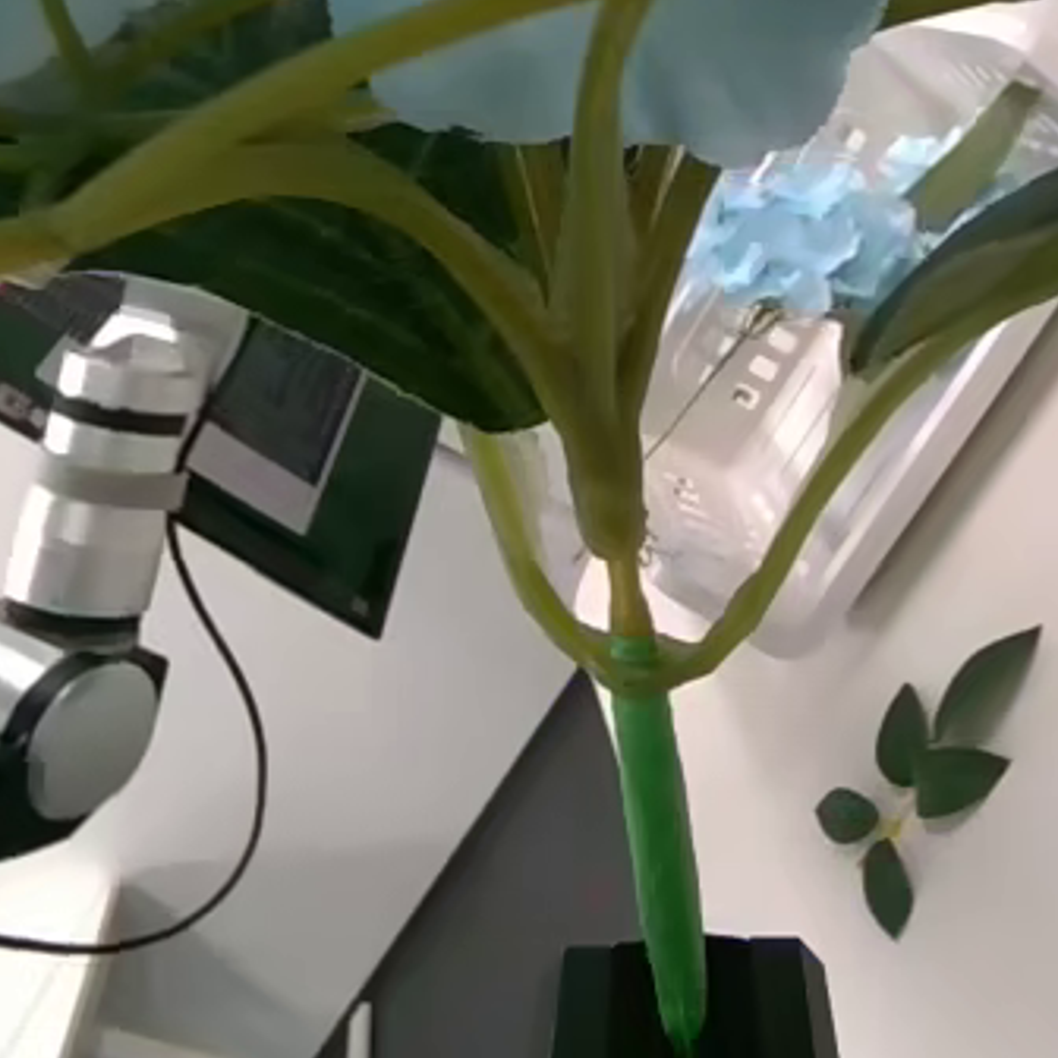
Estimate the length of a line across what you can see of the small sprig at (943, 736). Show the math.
Physical size ≈ 13.8 cm
Endpoints: (860, 867), (1010, 634)
Size in the image = √((1010 − 860)² + (867 − 634)²) = 277 px
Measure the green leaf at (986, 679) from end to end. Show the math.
Physical size ≈ 6.2 cm
Endpoints: (950, 740), (1015, 632)
Size in the image = √((1015 − 950)² + (740 − 632)²) = 126 px
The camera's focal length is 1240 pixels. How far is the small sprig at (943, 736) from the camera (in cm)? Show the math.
Depth = focal length × physical size / size in the image = 1240 × 13.8 / 277 = 61.8 cm
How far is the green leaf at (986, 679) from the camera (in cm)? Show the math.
Depth = focal length × physical size / size in the image = 1240 × 6.2 / 126 = 61.0 cm
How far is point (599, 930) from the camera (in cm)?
234.3
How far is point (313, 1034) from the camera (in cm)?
313.6
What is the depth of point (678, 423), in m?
0.942
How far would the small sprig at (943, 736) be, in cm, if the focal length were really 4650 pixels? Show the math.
Depth = focal length × physical size / size in the image = 4650 × 13.8 / 277 = 231.7 cm
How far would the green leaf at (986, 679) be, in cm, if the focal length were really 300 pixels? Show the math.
Depth = focal length × physical size / size in the image = 300 × 6.2 / 126 = 14.8 cm
